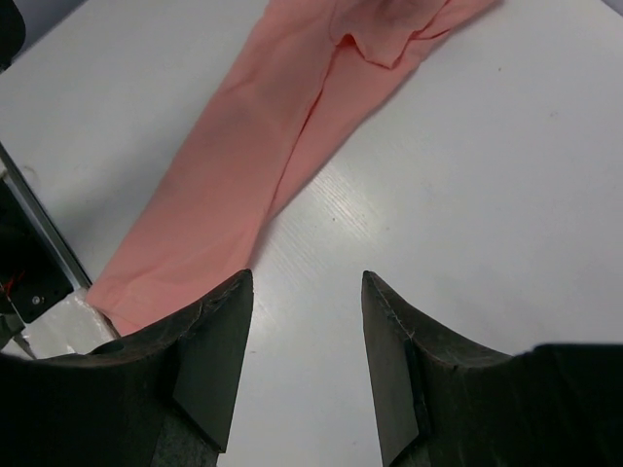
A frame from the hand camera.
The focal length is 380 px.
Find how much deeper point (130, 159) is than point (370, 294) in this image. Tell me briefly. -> Depth difference is 385 mm.
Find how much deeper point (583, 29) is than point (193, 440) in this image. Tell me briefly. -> Depth difference is 373 mm.
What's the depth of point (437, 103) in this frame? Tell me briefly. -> It's roughly 462 mm from the lens.
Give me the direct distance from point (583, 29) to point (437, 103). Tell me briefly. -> Straight line: 196 mm.
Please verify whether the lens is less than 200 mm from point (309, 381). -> no
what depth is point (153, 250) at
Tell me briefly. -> 475 mm, roughly.
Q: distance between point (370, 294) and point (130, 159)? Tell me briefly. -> Estimated: 483 mm.
